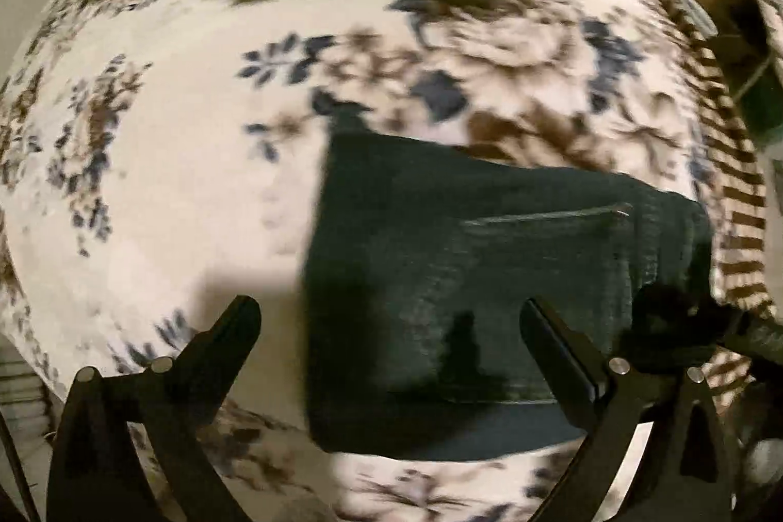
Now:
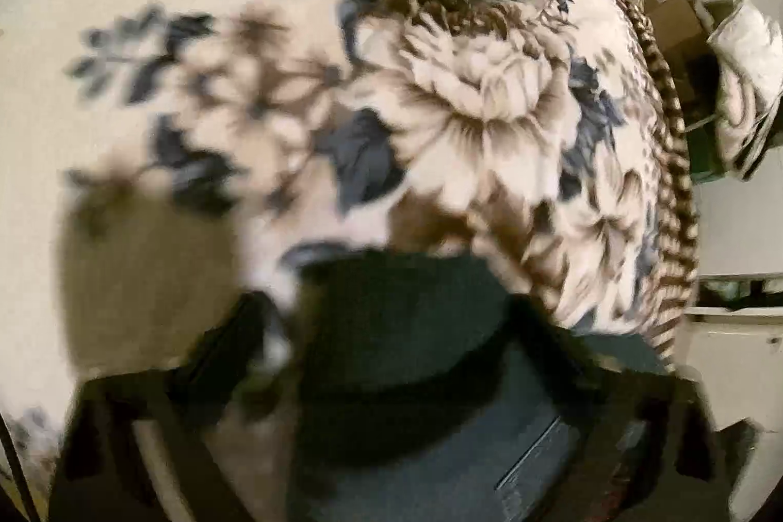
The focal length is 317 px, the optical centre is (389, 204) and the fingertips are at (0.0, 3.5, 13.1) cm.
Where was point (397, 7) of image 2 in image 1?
[445, 13]
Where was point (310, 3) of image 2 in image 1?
[390, 20]
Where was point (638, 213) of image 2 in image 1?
[679, 127]
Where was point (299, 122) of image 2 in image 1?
[400, 82]
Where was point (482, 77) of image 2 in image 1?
[510, 42]
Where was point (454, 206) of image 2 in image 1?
[507, 117]
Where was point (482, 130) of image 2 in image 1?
[517, 73]
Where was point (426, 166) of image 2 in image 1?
[483, 96]
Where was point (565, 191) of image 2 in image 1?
[596, 107]
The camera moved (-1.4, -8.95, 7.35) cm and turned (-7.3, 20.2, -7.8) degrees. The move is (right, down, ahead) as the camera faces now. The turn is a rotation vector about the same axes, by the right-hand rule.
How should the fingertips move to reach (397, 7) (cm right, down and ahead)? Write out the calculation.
Match in image 1: (445, 13)
Lens distortion: too large to triangulate
Estimated depth ~ 16.6 cm
Right of the camera ~ 0.5 cm
Down from the camera ~ -12.0 cm
Offset = (right, down, depth) - fingertips = (0.5, -12.0, 16.6) - (0.0, 3.5, 13.1) = (0.5, -15.5, 3.5) cm
Between the fingers? no
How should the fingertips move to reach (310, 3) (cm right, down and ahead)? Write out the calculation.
Match in image 1: (390, 20)
Lens distortion: large, but it has little effect on this depth
Corrected for the turn = (390, 20) rotated by (7.3, -20.2, 7.8) degrees = (301, -57)
Disparity in y = -57 - 3 = -60 px
Pixels from centre = -57 - 204 = -261 px
Depth = (focal length * move down - pixels from centre * move ahead) / disparity = (317 * (-8.95) - (-261) * 7.35) / (-60) = (-2837.15 - (-1918.35)) / (-60) = -918.8 / (-60) = 15.3 cm
Right of the camera ~ -4.5 cm
Down from the camera ~ -11.7 cm
Offset = (right, down, depth) - fingertips = (-4.5, -11.7, 15.3) - (0.0, 3.5, 13.1) = (-4.5, -15.2, 2.2) cm
Between the fingers? no
